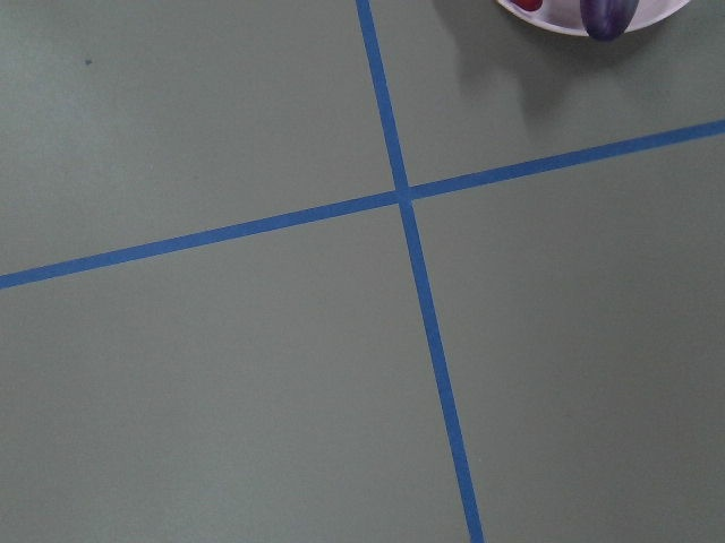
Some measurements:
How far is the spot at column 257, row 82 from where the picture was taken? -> About 41 centimeters.
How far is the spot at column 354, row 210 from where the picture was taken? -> About 40 centimeters.
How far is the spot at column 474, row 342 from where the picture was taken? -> About 40 centimeters.
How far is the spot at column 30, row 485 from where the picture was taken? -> About 41 centimeters.
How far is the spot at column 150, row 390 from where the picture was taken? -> About 40 centimeters.
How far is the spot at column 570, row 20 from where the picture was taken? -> About 40 centimeters.
